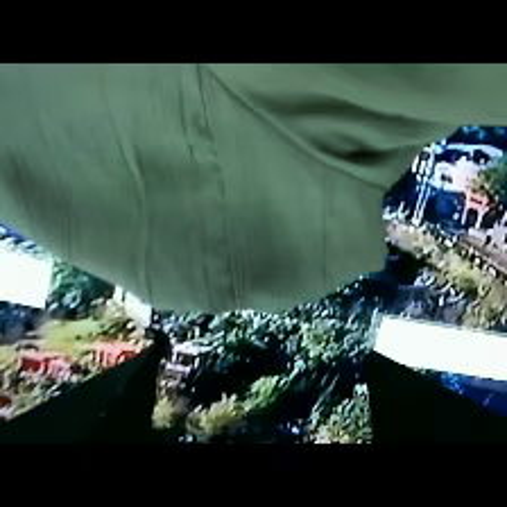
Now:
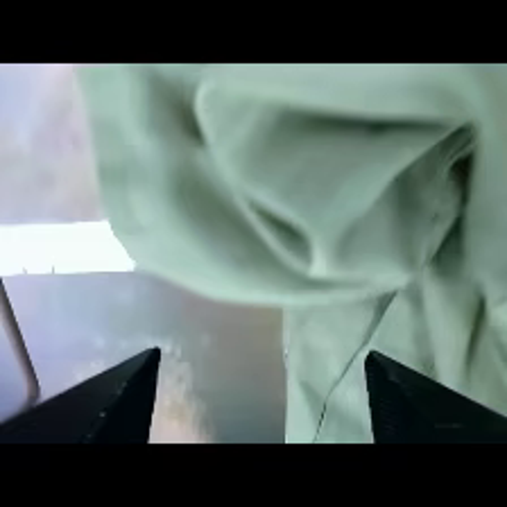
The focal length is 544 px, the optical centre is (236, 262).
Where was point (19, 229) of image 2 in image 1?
out of view
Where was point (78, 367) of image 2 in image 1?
out of view
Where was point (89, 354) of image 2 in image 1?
out of view
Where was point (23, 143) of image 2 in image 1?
out of view
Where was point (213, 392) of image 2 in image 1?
out of view
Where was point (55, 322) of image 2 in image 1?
out of view
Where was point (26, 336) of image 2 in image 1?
out of view
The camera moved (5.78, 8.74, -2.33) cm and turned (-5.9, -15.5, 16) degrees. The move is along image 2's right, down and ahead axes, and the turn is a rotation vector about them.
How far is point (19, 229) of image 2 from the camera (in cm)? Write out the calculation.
Match in image 1: out of view, so can't triangulate
Depth by eye ≈ 30.0 cm
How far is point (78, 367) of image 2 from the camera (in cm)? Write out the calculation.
Match in image 1: out of view, so can't triangulate
Depth by eye ≈ 32.8 cm
